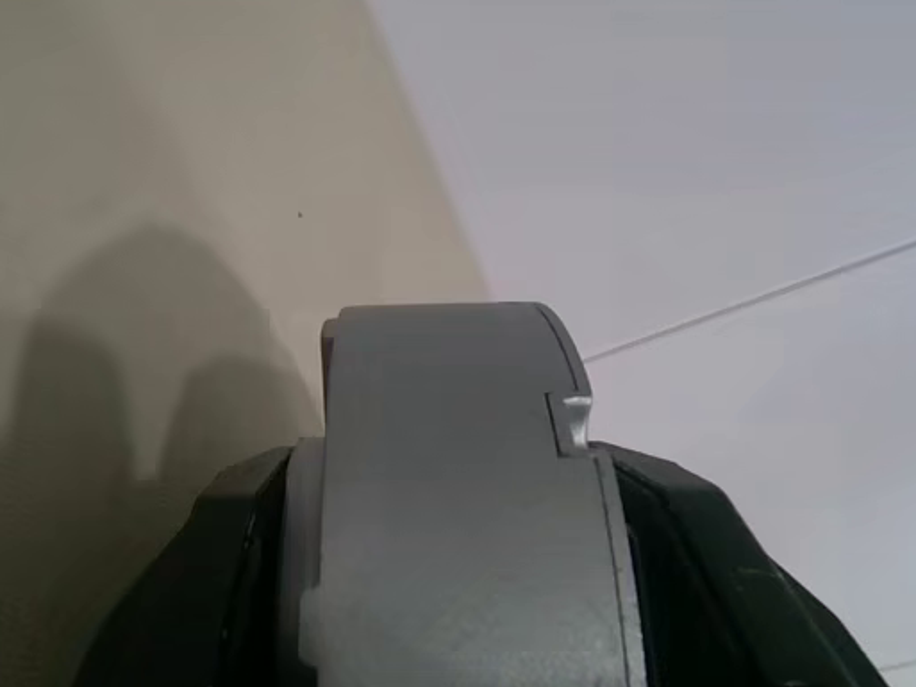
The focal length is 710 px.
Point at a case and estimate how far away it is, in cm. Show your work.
Location: (456, 591)
Opposite edges: (319, 569), (630, 561)
Size in the image = √((630 − 319)² + (569 − 561)²) = 311 px
True size ≈ 3.0 cm
Depth = focal length × true size / size in the image = 710 × 3.0 / 311 = 6.8 cm
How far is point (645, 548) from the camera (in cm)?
7.4
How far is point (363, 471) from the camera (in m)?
0.072
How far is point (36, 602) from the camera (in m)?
0.079
